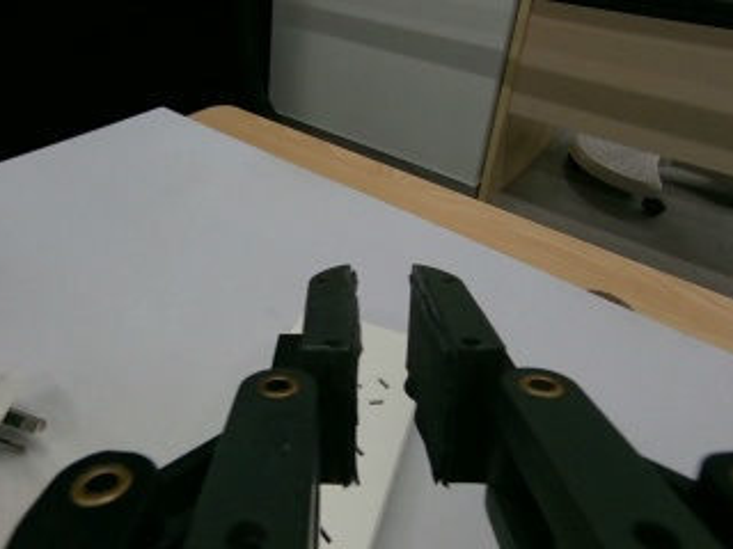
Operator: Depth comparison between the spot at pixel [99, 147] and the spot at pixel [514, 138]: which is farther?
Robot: the spot at pixel [514, 138]
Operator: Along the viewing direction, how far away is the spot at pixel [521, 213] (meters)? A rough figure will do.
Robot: 1.6 m
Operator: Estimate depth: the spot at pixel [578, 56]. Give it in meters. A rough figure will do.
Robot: 1.3 m
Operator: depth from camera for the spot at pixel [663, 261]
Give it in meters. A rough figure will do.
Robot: 1.5 m
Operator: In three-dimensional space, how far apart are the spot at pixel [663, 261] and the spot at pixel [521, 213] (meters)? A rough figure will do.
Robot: 0.4 m
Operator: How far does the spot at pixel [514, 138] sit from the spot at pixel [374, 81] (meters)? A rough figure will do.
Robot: 0.5 m
